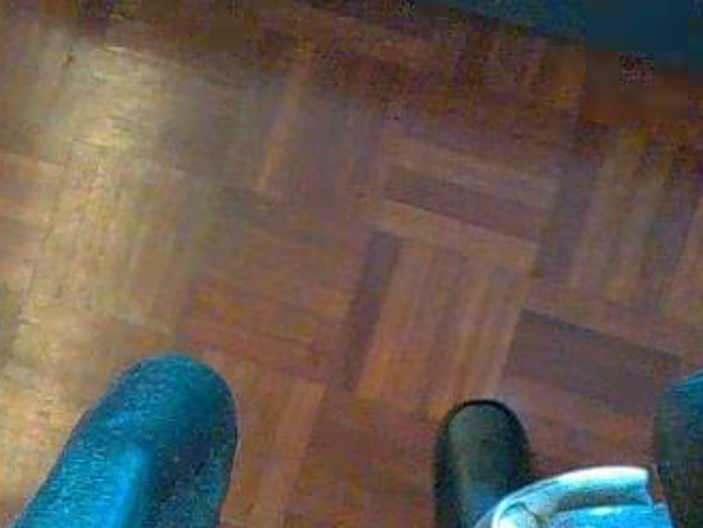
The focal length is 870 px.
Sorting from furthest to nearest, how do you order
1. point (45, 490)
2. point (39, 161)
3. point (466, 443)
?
point (39, 161), point (466, 443), point (45, 490)

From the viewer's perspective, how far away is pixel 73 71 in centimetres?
70.9

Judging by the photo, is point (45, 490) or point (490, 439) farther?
point (490, 439)

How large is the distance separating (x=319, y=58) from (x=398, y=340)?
226 millimetres

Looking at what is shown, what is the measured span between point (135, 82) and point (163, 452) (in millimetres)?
664

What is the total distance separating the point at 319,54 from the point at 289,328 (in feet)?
0.697

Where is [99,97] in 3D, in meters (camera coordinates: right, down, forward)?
(-0.199, -0.129, 0.705)

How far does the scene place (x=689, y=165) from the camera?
0.646 meters

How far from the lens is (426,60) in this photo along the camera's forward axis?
0.676 meters

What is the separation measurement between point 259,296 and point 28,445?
223 mm

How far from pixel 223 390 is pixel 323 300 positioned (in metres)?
0.573

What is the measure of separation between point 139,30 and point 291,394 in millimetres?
309

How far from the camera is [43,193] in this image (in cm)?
70.4

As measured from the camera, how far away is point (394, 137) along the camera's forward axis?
67.6 centimetres

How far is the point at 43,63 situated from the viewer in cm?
71.2

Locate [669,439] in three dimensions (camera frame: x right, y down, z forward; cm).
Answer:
(3.8, 2.1, 10.0)

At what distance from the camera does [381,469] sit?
0.654 m

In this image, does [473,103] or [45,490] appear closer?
[45,490]

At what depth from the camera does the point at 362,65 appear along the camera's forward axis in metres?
0.682

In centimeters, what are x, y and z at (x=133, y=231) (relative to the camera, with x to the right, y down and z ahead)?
(-17.2, -2.3, 69.3)

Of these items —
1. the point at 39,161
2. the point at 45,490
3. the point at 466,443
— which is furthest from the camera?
the point at 39,161

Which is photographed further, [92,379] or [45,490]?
[92,379]

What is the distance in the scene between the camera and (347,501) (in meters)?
0.654
